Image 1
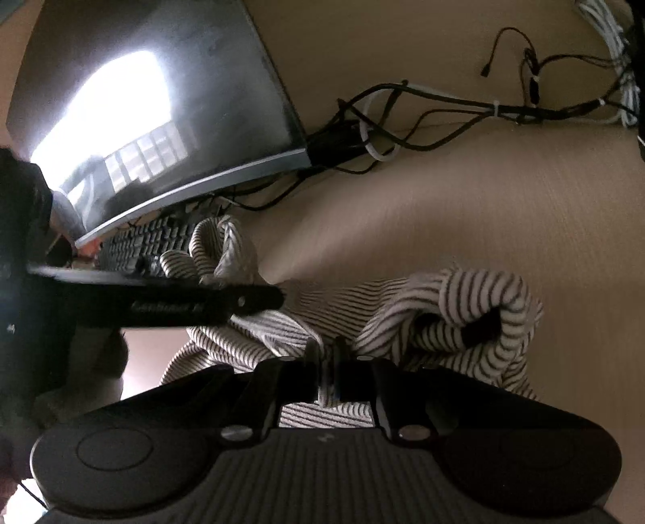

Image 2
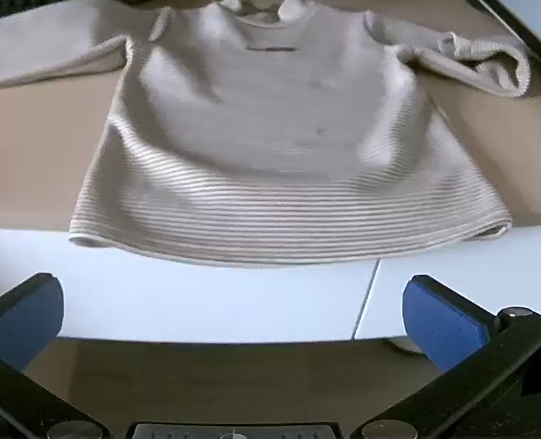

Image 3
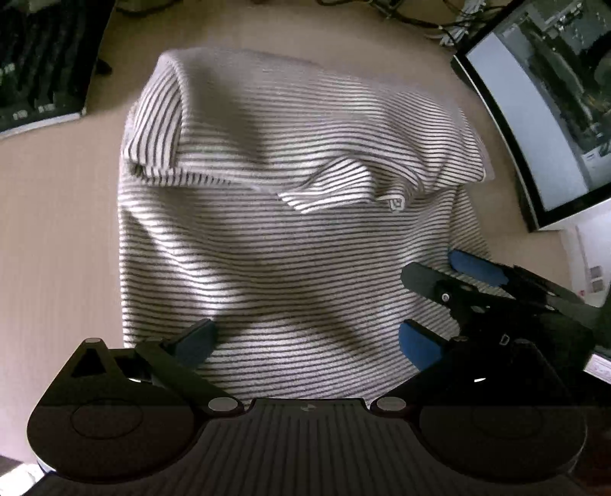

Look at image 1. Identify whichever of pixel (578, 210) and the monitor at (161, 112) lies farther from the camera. monitor at (161, 112)
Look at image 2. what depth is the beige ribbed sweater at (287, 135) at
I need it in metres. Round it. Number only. 0.46
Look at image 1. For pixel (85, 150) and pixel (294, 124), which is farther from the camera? pixel (85, 150)
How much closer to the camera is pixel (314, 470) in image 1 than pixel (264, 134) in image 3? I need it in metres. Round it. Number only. 0.09
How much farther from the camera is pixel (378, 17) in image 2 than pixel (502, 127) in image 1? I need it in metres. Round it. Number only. 0.32
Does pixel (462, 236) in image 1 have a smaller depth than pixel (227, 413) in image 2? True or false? True
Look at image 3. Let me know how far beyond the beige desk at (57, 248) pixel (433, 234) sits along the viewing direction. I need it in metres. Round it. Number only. 0.10
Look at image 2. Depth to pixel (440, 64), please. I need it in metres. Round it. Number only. 0.55
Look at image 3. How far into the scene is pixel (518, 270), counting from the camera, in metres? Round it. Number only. 0.18
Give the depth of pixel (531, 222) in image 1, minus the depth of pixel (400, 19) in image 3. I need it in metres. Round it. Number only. -0.14
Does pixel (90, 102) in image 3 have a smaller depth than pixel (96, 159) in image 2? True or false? True
